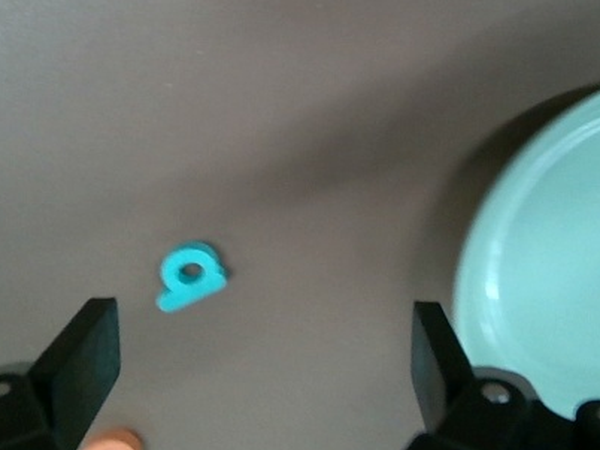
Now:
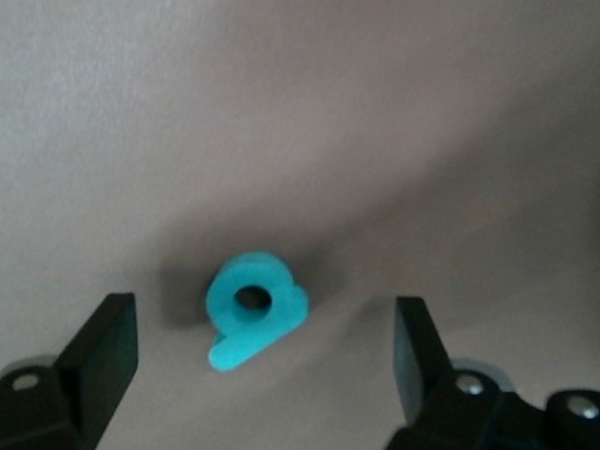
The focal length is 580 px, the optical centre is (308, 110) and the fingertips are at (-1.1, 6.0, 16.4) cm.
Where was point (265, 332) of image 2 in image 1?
[198, 291]
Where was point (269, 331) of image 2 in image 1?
[201, 291]
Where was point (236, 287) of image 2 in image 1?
[181, 263]
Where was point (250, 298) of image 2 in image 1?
[190, 269]
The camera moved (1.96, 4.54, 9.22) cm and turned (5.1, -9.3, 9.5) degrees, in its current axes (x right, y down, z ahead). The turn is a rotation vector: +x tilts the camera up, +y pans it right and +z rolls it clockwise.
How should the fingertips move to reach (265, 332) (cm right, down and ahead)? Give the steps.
Match in image 1: (198, 291)
Lens distortion: small
With the camera's turn undone = (198, 291) rotated by (-5.1, 9.3, -9.5) degrees = (327, 355)
Disparity in x = 327 − 265 = 62 px
Pixels from centre = 327 − 308 = 19 px
Depth = (focal length × move right − pixels from centre × move ahead) ÷ disparity = (580 × 1.96 − 19 × 9.22) ÷ 62 = (1136.8 − 175.18) ÷ 62 = 961.62 ÷ 62 = 15.5 cm
Right of the camera = (x − centre x) × depth ÷ focal length = (265 − 308) × 15.5 ÷ 580 = -1.1 cm
Down from the camera = (y − centre y) × depth ÷ focal length = (332 − 110) × 15.5 ÷ 580 = 5.9 cm
Offset = (right, down, depth) − fingertips = (-1.1, 5.9, 15.5) − (-1.1, 6.0, 16.4) = (0.0, -0.1, -0.9) cm
Would closing now pinch that exact spot? yes
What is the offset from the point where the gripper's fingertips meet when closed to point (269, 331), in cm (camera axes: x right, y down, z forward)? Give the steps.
Match in image 1: (201, 291)
Lens distortion: small
With the camera's turn undone = (201, 291) rotated by (-5.1, 9.3, -9.5) degrees = (330, 354)
Disparity in x = 330 − 269 = 61 px
Pixels from centre = 330 − 308 = 22 px
Depth = (focal length × move right − pixels from centre × move ahead) ÷ disparity = (580 × 1.96 − 22 × 9.22) ÷ 61 = (1136.8 − 202.84) ÷ 61 = 933.96 ÷ 61 = 15.3 cm
Right of the camera = (x − centre x) × depth ÷ focal length = (269 − 308) × 15.3 ÷ 580 = -1.0 cm
Down from the camera = (y − centre y) × depth ÷ focal length = (331 − 110) × 15.3 ÷ 580 = 5.8 cm
Offset = (right, down, depth) − fingertips = (-1.0, 5.8, 15.3) − (-1.1, 6.0, 16.4) = (0.1, -0.2, -1.1) cm
Would closing now pinch that exact spot? yes
